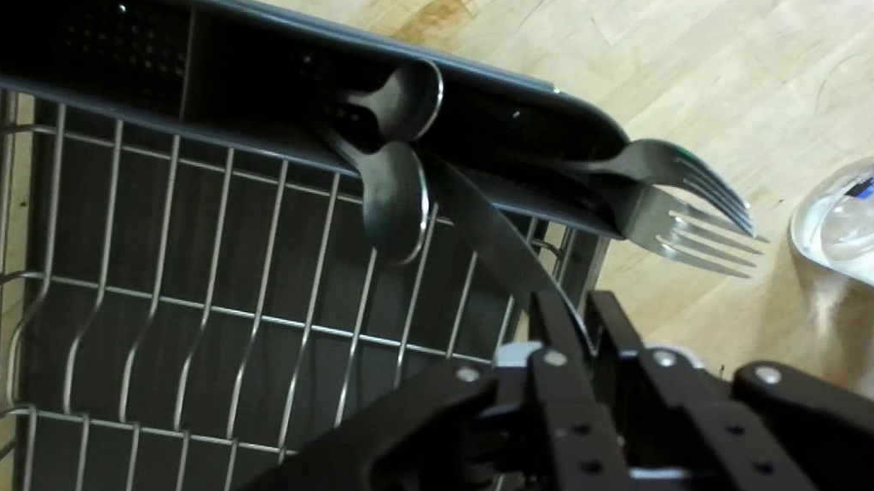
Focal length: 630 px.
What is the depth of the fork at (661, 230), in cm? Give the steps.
Physical span ~ 2.5 cm
Opposite edges: (652, 251), (677, 199)
Apparent span = sqrt((677 - 652)**2 + (251 - 199)**2) = 58 px
Distance = focal length * physical span / apparent span = 630 * 2.5 / 58 = 27.2 cm
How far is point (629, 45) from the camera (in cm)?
40.9
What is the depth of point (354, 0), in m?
0.386
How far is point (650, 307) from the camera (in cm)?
46.2
